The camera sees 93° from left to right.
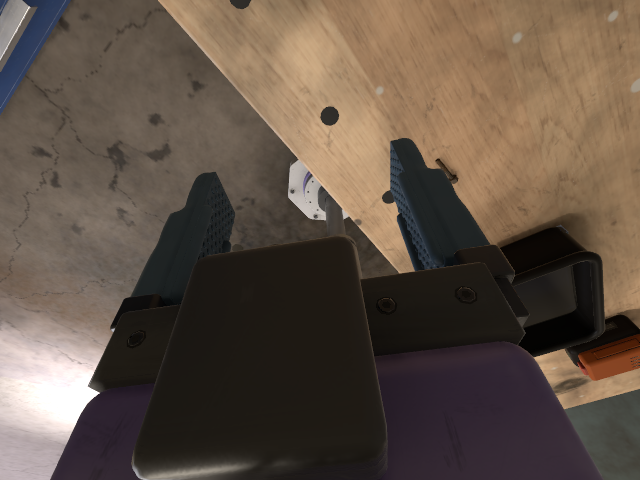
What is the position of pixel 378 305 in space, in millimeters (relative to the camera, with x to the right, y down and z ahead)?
(13, 15, 69)

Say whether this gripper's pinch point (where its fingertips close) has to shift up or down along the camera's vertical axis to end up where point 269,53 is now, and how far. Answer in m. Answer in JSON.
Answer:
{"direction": "up", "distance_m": 0.134}

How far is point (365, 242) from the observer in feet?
5.08

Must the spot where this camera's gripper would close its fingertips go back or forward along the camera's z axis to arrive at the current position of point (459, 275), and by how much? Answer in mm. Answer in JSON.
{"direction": "back", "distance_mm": 83}

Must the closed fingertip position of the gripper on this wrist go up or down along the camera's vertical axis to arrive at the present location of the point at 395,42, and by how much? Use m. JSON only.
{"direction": "up", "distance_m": 0.142}

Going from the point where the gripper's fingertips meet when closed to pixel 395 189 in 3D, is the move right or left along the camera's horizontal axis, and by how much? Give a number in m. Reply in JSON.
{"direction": "right", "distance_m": 0.044}

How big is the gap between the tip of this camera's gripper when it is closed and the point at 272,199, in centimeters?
124.5

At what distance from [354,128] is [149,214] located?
4.490ft

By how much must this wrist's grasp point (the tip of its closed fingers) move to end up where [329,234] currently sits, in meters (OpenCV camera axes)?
(0.038, 0.013, 0.842)

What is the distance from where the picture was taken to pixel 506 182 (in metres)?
0.36

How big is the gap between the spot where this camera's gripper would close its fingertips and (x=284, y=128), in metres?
0.18

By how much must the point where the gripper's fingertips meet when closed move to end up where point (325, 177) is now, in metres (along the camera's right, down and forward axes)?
(0.013, -0.040, 0.189)

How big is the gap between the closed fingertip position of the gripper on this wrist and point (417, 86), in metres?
0.20

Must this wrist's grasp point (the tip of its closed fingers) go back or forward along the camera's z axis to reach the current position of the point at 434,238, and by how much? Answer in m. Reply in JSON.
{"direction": "back", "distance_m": 0.060}

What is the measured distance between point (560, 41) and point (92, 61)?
1.30 metres

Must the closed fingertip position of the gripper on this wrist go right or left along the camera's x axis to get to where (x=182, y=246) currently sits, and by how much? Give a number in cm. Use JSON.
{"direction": "left", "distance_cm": 4.4}

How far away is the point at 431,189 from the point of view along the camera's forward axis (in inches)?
4.34

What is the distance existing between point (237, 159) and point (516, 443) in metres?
1.31

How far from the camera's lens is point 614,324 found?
515 millimetres

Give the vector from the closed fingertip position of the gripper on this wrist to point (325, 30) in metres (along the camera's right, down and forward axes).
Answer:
(0.012, -0.148, 0.103)
